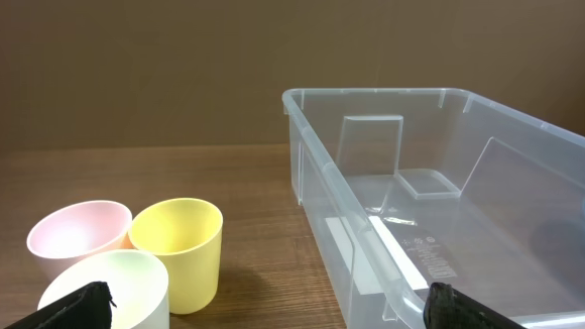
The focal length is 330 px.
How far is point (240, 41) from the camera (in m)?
0.523
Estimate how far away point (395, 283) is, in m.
0.154
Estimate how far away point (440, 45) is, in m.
0.560
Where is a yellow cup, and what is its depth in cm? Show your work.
Position in the image: (176, 228)
Edge pixels: (161, 202), (214, 295)
Size in the image = √((214 − 161)² + (295 − 202)²) = 107 px
Actual size ≈ 9.8 cm
Depth = focal length × actual size ÷ size in the image = 330 × 9.8 ÷ 107 = 30.2 cm
